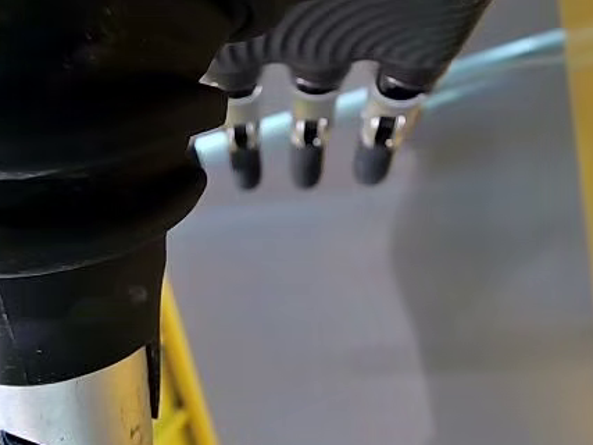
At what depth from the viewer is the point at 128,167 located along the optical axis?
0.196ft

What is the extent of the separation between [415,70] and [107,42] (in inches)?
4.16

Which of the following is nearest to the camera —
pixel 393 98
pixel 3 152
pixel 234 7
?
pixel 3 152

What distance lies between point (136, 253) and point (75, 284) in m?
0.011

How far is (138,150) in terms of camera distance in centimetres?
5.8

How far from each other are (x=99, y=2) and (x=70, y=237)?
0.031 metres

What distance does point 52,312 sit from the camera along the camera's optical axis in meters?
0.065

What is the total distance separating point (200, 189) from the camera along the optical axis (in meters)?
0.076

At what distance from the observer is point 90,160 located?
0.176ft

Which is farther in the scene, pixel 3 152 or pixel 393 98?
pixel 393 98

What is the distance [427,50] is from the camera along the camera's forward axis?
12.2 cm

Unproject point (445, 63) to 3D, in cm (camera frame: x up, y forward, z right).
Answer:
(4.7, 13.2, 4.3)

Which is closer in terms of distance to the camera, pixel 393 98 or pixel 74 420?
pixel 74 420

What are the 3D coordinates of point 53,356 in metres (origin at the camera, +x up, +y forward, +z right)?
(-0.023, 0.068, -0.042)

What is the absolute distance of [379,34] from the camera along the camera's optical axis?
111mm

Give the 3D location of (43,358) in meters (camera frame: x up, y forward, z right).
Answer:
(-0.024, 0.067, -0.044)

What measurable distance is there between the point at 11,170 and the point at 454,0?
0.097 meters

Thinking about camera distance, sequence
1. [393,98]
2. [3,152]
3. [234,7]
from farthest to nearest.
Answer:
1. [393,98]
2. [234,7]
3. [3,152]

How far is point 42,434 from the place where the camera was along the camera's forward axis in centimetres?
7.2

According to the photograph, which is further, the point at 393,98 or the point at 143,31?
the point at 393,98

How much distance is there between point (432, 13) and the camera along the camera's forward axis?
0.345ft

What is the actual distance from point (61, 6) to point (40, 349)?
0.054m
